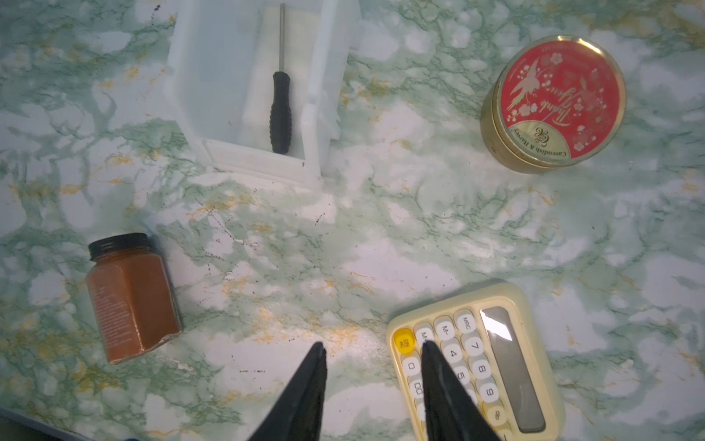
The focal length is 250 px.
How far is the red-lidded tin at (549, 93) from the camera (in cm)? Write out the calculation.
Real size ≈ 9.9 cm
Opposite edges: (537, 40), (566, 166)
Apparent size = sqrt((566 - 537)^2 + (166 - 40)^2) = 129 px
Distance from the camera = focal length * real size / apparent size = 250 * 9.9 / 129 = 19.2 cm
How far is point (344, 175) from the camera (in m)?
0.250
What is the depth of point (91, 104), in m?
0.279
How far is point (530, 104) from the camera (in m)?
0.201
